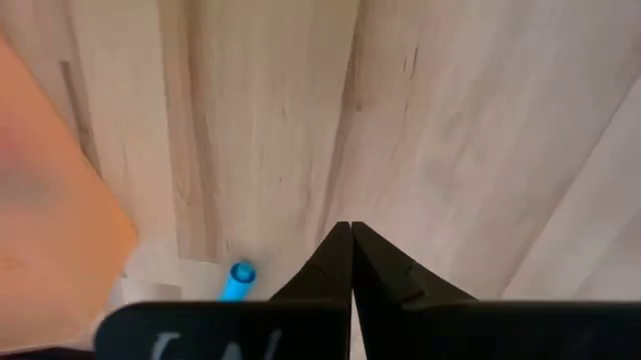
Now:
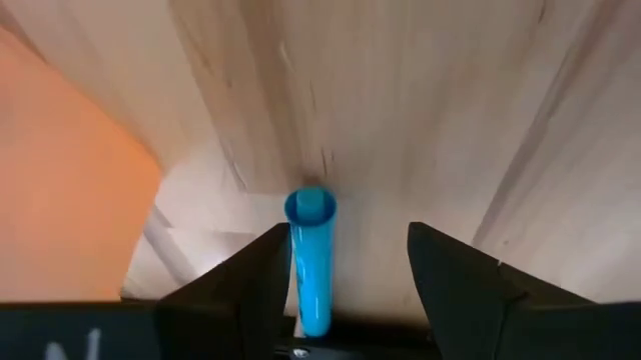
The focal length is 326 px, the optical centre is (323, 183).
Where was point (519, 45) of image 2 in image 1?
[306, 209]
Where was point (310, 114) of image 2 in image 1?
[224, 223]
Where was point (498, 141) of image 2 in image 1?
[307, 246]
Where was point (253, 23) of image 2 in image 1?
[205, 185]
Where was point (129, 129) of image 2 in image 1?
[127, 216]
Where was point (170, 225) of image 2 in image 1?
[125, 276]
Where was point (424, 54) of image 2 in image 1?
[271, 207]
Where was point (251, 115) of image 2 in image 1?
[195, 219]
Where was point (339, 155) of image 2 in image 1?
[235, 244]
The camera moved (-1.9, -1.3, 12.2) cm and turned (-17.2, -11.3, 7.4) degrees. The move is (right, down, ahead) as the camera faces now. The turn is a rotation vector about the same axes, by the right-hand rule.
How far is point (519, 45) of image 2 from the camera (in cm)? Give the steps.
In image 1: (306, 209)
Lens distortion: small
Corrected for the turn = (306, 209) rotated by (17.2, 11.3, -7.4) degrees = (368, 107)
Parallax in x = 368 - 519 = -151 px
Pixels from centre = 368 - 323 = 45 px
Depth = (focal length * move right - pixels from centre * move ahead) / parallax = (326 * (-1.9) - 45 * 12.2) / (-151) = (-619.4 - 549) / (-151) = -1168.4 / (-151) = 7.7 cm
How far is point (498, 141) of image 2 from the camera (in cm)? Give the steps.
In image 1: (307, 246)
Lens distortion: small
Corrected for the turn = (307, 246) rotated by (17.2, 11.3, -7.4) degrees = (374, 145)
Parallax in x = 374 - 498 = -124 px
Pixels from centre = 374 - 323 = 51 px
Depth = (focal length * move right - pixels from centre * move ahead) / parallax = (326 * (-1.9) - 51 * 12.2) / (-124) = (-619.4 - 622.2) / (-124) = -1241.6 / (-124) = 10.0 cm
